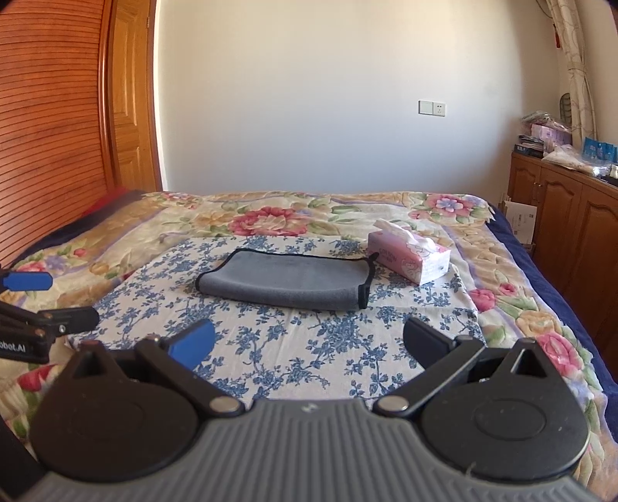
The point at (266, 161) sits 180 cm from the camera.
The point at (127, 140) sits 151 cm from the camera.
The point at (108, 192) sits 94 cm from the camera.
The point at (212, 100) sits 166 cm from the camera.
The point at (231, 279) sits 49 cm from the camera.
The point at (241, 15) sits 135 cm from the camera.
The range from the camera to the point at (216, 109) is 168 cm.
